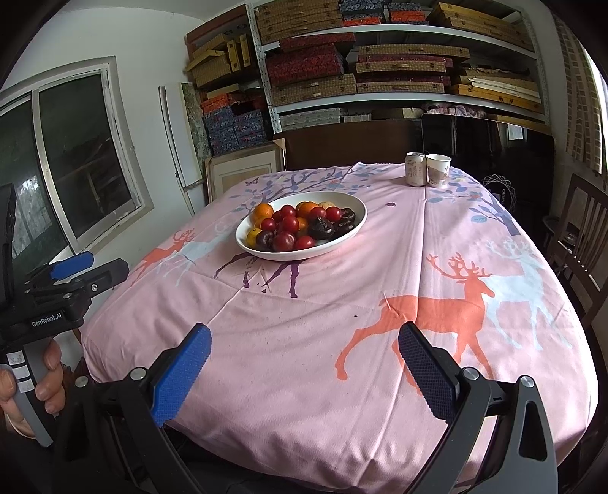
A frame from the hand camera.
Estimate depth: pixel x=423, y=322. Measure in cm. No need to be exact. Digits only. 24
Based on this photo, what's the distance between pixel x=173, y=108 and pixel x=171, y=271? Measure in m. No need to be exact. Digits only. 1.51
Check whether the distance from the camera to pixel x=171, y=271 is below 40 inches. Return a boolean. True
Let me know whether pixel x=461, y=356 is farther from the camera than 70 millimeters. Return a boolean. True
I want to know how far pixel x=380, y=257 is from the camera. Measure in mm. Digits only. 357
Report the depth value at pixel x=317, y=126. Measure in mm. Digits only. 1300
